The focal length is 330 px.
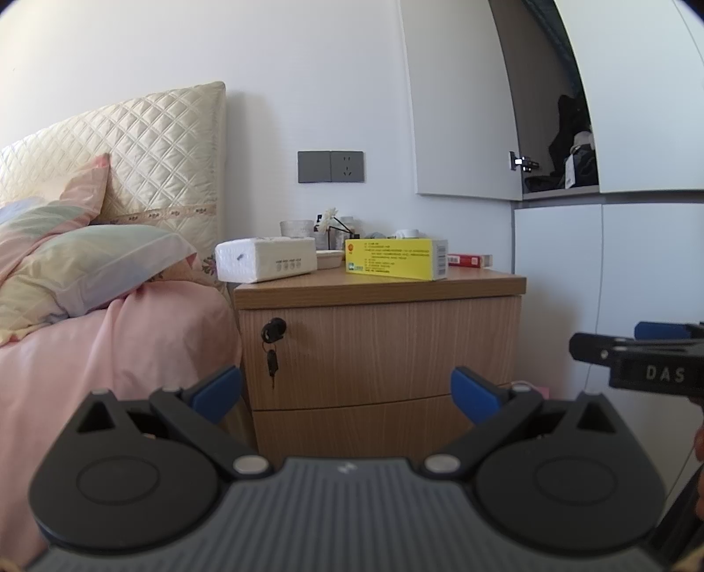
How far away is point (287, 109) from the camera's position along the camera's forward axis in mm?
771

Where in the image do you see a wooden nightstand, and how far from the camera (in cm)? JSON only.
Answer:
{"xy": [378, 347], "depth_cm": 42.5}

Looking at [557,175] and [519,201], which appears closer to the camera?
[557,175]

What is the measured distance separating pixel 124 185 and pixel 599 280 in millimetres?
1130

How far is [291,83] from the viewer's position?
2.483ft

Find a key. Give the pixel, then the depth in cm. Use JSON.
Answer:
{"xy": [273, 334], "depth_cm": 38.1}

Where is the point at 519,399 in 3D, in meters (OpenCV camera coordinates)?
(0.050, 0.032, 0.083)

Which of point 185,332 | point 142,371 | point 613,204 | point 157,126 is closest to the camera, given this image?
point 142,371

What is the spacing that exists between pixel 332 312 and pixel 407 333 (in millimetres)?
104

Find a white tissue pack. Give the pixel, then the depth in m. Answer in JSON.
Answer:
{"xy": [266, 260], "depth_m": 0.432}

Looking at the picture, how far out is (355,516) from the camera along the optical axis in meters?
0.046

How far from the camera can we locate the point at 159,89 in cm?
68.7

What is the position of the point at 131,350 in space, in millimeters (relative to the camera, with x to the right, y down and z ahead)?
(-224, 60, 276)

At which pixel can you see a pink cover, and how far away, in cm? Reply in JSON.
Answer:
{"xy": [110, 352], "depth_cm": 24.1}

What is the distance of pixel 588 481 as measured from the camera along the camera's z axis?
1.71 inches

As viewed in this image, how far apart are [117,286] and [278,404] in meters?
0.281

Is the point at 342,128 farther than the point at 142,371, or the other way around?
the point at 342,128

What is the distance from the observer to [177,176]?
628mm

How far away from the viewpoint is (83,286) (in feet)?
1.042

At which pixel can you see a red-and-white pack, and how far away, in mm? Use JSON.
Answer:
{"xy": [468, 260], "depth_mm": 574}

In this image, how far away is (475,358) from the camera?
447 millimetres

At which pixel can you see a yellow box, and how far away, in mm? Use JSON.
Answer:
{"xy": [396, 259], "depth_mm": 444}

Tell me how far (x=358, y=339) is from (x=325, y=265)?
212 millimetres
